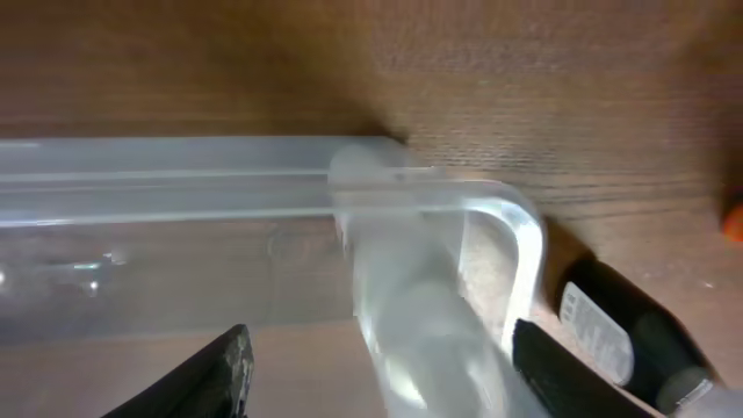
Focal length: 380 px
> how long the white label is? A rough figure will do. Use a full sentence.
Physically, the white label is about 5 cm in length.
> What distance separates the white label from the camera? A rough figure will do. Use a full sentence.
From where the picture was taken, the white label is about 19 cm away.
